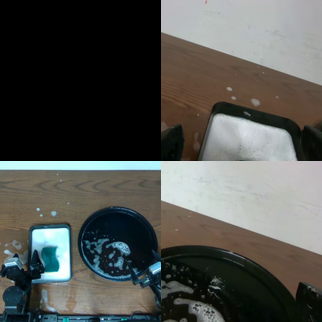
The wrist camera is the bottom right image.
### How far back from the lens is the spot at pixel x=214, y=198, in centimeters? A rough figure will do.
Around 64 cm

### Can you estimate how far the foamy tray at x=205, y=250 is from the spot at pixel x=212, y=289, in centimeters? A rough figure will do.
Around 13 cm

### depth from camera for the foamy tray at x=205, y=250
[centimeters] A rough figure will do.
Around 42 cm

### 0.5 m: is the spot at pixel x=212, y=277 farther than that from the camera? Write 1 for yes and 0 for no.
0

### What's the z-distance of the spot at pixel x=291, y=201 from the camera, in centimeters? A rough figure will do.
Around 56 cm

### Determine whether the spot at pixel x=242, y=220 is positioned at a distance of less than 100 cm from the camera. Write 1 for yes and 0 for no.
1

